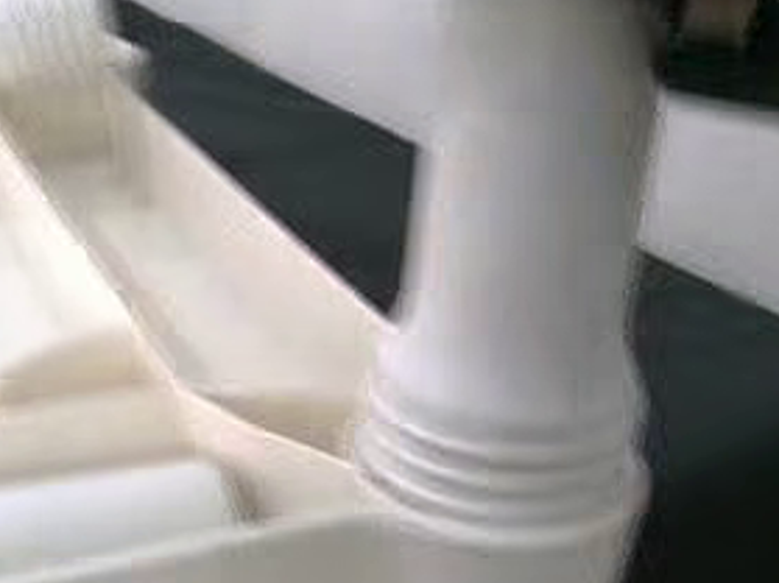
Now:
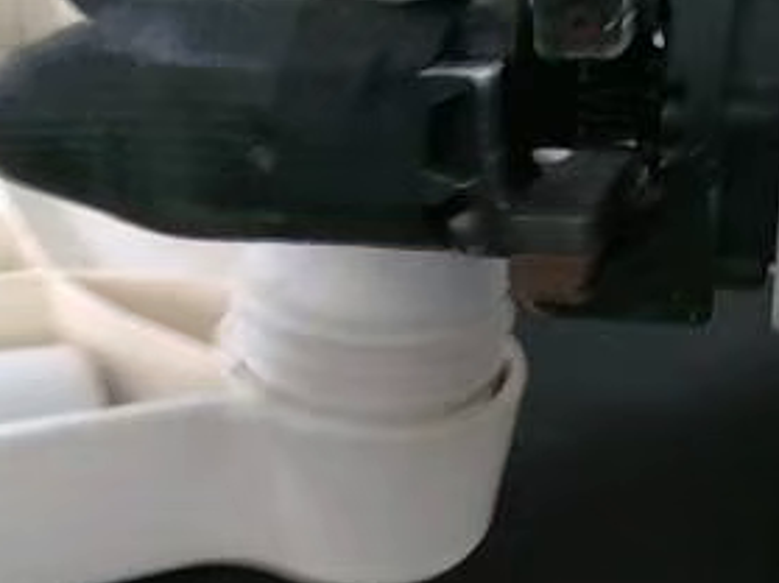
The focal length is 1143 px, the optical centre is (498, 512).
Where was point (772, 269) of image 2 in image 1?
moved
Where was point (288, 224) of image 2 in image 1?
moved
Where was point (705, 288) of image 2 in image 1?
moved
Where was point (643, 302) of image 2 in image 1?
moved
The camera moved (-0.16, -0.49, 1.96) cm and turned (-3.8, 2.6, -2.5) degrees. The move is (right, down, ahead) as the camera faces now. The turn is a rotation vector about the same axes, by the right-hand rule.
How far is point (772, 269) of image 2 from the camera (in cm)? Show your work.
Same point in image 1: it moved, so can't triangulate
Estimated depth ≈ 12.9 cm
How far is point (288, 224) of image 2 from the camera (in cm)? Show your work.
Same point in image 1: it moved, so can't triangulate
Estimated depth ≈ 13.0 cm
